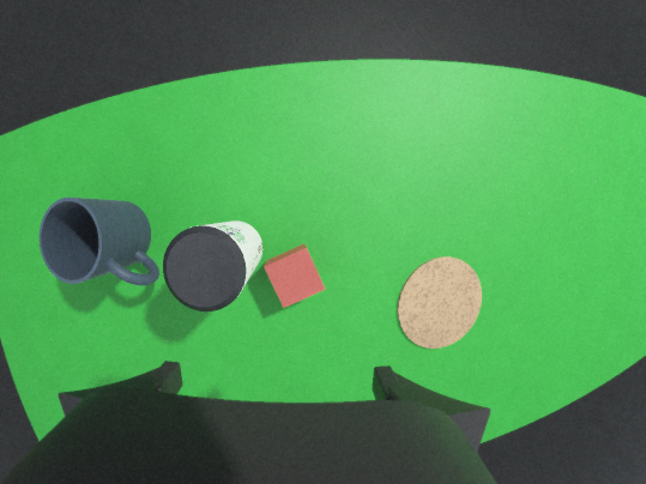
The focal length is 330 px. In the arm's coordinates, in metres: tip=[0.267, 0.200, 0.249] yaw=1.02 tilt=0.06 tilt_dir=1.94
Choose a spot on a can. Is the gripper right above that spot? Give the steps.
Can: at (211, 264)
Spot straight below the gripper: (282, 286)
Gap right in the image: about -0.040 m
Gap up in the image: about 0.034 m
Image right, in the arm's axes = (cos(yaw), sin(yaw)) = (cos(1.02), sin(1.02)) = (0.523, 0.852)
Image up, in the arm's axes = (-sin(yaw), cos(yaw)) = (-0.852, 0.523)
Move = gap right * image right + gap up * image up = -0.040 * (0.523, 0.852) + 0.034 * (-0.852, 0.523) = (-0.050, -0.016) m
New position = tip + move = (0.267, 0.200) + (-0.050, -0.016) = (0.217, 0.184) m
Distance to move = sqrt((-0.050)^2 + (-0.016)^2) = 0.052 m
Lined up (within 0.02 m)? 0.052 >= 0.02, so no
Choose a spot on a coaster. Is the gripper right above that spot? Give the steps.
Coaster: at (439, 302)
Spot straight below the gripper: (282, 286)
Gap right in the image: about 0.167 m
Gap up in the image: about -0.030 m
Image right, in the arm's axes = (cos(yaw), sin(yaw)) = (cos(1.02), sin(1.02)) = (0.523, 0.852)
Image up, in the arm's axes = (-sin(yaw), cos(yaw)) = (-0.852, 0.523)
Move = gap right * image right + gap up * image up = 0.167 * (0.523, 0.852) + (-0.030) * (-0.852, 0.523) = (0.113, 0.127) m
New position = tip + move = (0.267, 0.200) + (0.113, 0.127) = (0.380, 0.327) m
Distance to move = sqrt(0.113^2 + 0.127^2) = 0.170 m
Lined up (within 0.02 m)? 0.170 >= 0.02, so no
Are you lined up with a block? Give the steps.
Block: at (294, 276)
Spot straight below the gripper: (282, 286)
Gap right in the image: about 0.010 m
Gap up in the image: about 0.009 m
Image right, in the arm's axes = (cos(yaw), sin(yaw)) = (cos(1.02), sin(1.02)) = (0.523, 0.852)
Image up, in the arm's axes = (-sin(yaw), cos(yaw)) = (-0.852, 0.523)
Move = gap right * image right + gap up * image up = 0.010 * (0.523, 0.852) + 0.009 * (-0.852, 0.523) = (-0.002, 0.013) m
New position = tip + move = (0.267, 0.200) + (-0.002, 0.013) = (0.265, 0.213) m
Distance to move = sqrt((-0.002)^2 + 0.013^2) = 0.013 m
Lined up (within 0.02 m)? 0.013 < 0.02, so yes
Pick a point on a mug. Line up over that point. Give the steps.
Mug: at (79, 240)
Spot straight below the gripper: (282, 286)
Gap right in the image: about -0.205 m
Gap up in the image: about 0.038 m
Image right, in the arm's axes = (cos(yaw), sin(yaw)) = (cos(1.02), sin(1.02)) = (0.523, 0.852)
Image up, in the arm's axes = (-sin(yaw), cos(yaw)) = (-0.852, 0.523)
Move = gap right * image right + gap up * image up = -0.205 * (0.523, 0.852) + 0.038 * (-0.852, 0.523) = (-0.140, -0.155) m
New position = tip + move = (0.267, 0.200) + (-0.140, -0.155) = (0.127, 0.045) m
Distance to move = sqrt((-0.140)^2 + (-0.155)^2) = 0.209 m
Already lined up (within 0.02 m)? 0.209 >= 0.02, so no
